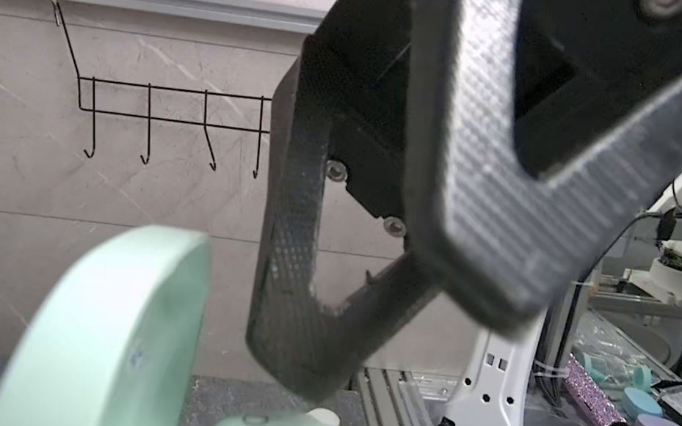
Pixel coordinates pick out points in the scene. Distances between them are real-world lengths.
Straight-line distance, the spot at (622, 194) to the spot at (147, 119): 663 millimetres.
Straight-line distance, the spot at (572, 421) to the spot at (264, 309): 803 millimetres.
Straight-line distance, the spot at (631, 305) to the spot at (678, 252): 167 millimetres.
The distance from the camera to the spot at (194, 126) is 656 millimetres.
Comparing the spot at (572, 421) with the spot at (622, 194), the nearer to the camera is the spot at (622, 194).
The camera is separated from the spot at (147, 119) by 646 millimetres.
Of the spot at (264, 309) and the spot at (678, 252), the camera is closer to the spot at (264, 309).
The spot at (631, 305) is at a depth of 1204 millimetres.
